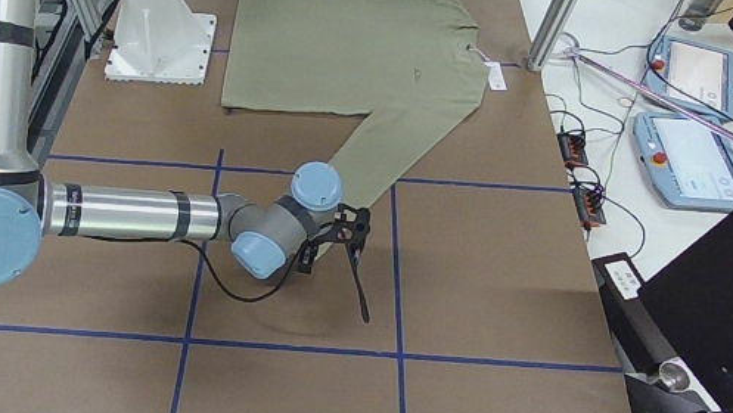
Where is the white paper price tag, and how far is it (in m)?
(496, 78), 1.422 m
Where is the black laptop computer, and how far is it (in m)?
(711, 295), 0.858 m
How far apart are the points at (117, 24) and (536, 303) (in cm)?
118.4
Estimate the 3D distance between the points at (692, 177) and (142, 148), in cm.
133.6
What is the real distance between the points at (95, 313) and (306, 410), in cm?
44.1
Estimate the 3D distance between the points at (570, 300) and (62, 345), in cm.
97.6
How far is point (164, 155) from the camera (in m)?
1.271
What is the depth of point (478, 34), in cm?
151.8
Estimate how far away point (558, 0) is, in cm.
126.6
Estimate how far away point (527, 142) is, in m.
1.299
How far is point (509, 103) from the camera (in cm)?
137.4
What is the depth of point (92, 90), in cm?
139.0
